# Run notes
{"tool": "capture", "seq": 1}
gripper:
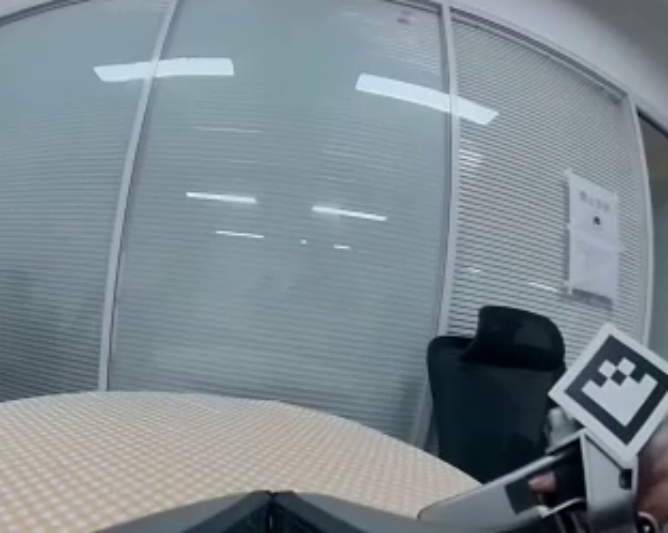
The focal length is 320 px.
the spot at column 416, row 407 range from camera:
100.4 centimetres.
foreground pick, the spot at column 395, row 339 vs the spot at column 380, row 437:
The spot at column 380, row 437.
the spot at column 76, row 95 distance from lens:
96.4 centimetres.
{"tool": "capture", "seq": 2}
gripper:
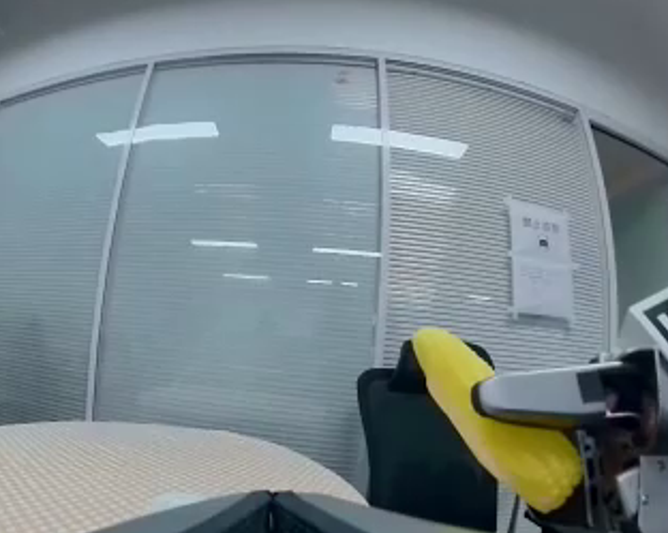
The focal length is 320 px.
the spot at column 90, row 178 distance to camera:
118.9 centimetres.
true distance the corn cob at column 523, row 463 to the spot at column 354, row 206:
115.8 centimetres.
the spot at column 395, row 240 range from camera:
125.1 centimetres.
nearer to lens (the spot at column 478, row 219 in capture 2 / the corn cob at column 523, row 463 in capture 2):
The corn cob at column 523, row 463 in capture 2.
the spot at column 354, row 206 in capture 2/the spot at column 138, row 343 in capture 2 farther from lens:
The spot at column 354, row 206 in capture 2.
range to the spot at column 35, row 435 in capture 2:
52.7 centimetres.
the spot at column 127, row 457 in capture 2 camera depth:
55.7 centimetres.
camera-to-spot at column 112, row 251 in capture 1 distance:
90.1 centimetres.
